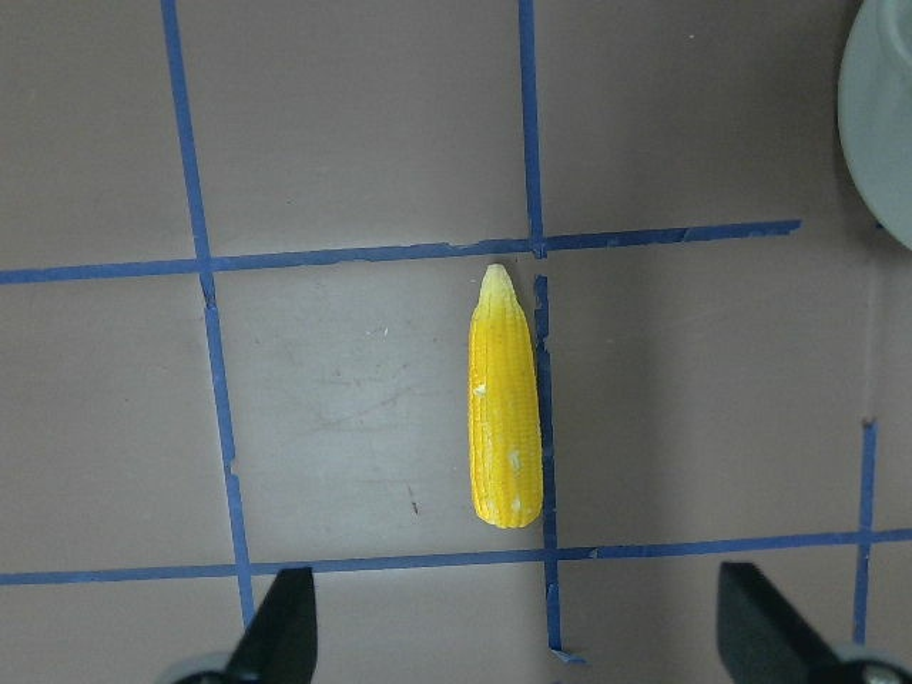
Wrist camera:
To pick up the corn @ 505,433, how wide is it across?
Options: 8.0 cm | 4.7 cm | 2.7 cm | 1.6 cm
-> 4.7 cm
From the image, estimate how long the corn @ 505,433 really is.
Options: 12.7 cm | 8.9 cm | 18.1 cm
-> 18.1 cm
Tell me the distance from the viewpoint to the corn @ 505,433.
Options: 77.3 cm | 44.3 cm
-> 44.3 cm
